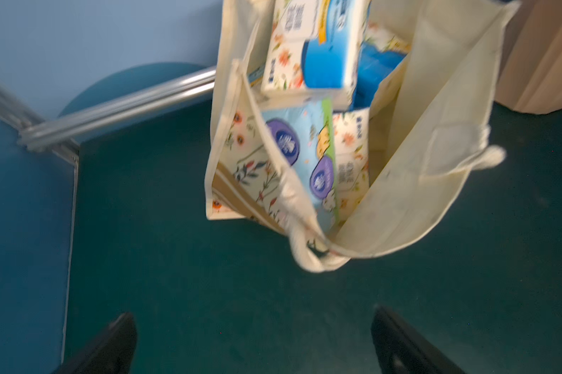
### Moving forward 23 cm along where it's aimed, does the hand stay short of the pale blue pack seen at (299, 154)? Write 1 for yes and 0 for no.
0

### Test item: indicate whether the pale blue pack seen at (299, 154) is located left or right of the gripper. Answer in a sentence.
From the hand's current position, the pale blue pack seen at (299, 154) is to the right.

